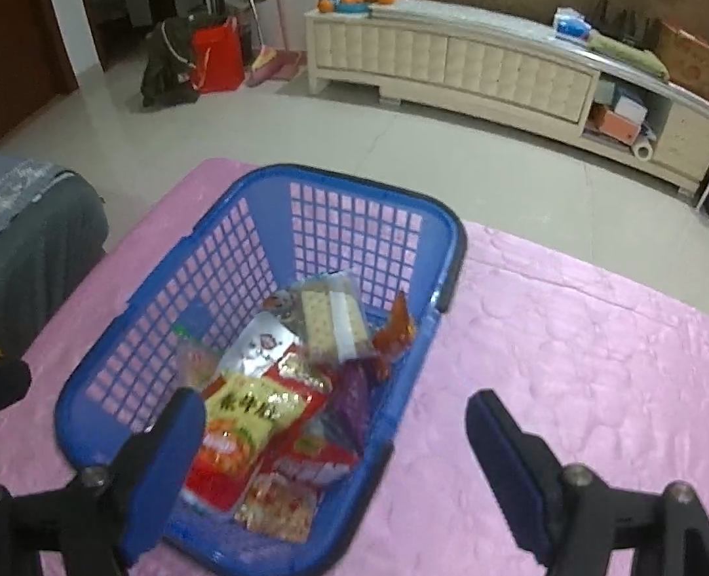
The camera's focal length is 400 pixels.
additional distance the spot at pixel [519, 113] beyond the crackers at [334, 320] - 1.0 m
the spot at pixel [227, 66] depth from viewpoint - 1.6 m
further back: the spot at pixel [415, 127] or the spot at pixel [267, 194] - The spot at pixel [415, 127]
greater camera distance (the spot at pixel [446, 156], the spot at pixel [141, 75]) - The spot at pixel [141, 75]
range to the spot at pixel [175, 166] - 1.3 m
